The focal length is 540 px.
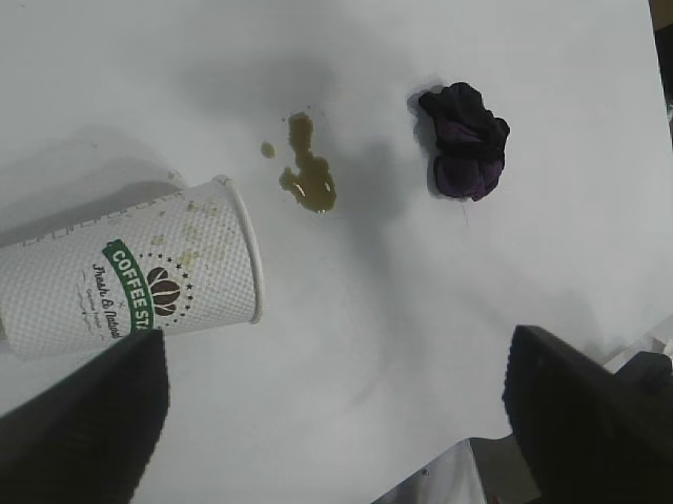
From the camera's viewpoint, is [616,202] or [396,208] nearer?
[396,208]

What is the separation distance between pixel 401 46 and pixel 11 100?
0.270 meters

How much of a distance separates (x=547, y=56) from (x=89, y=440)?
528 millimetres

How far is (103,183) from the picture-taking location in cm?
32.0

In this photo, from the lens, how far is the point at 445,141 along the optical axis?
1.412 feet

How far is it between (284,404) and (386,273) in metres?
0.125

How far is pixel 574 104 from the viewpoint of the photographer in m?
0.541

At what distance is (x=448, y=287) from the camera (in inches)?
18.26

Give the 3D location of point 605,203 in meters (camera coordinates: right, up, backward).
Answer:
(0.277, 0.036, -0.576)

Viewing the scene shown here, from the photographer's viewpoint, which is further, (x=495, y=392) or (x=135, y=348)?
(x=495, y=392)

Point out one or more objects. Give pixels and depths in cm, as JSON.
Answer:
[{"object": "cup", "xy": [127, 273], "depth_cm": 25.8}]

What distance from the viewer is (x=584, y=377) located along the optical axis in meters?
0.095

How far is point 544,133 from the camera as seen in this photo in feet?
1.700

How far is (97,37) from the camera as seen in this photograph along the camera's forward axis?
0.316 metres

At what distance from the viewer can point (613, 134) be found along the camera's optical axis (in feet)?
1.899

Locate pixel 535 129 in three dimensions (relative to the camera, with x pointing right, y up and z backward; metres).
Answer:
(0.181, 0.101, -0.511)

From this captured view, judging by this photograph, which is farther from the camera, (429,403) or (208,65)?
(429,403)

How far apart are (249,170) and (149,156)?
65mm
